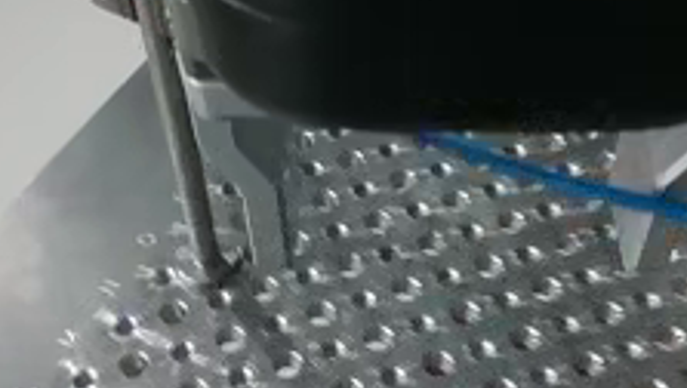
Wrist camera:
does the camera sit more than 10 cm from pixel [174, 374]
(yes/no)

Yes

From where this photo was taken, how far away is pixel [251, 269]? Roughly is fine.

About 30 cm

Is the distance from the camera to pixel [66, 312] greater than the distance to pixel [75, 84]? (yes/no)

No

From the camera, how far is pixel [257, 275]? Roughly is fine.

About 30 cm

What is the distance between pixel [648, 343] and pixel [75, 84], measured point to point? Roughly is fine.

About 117 cm

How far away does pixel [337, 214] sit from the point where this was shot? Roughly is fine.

About 31 cm

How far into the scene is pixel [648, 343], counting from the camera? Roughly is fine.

About 28 cm

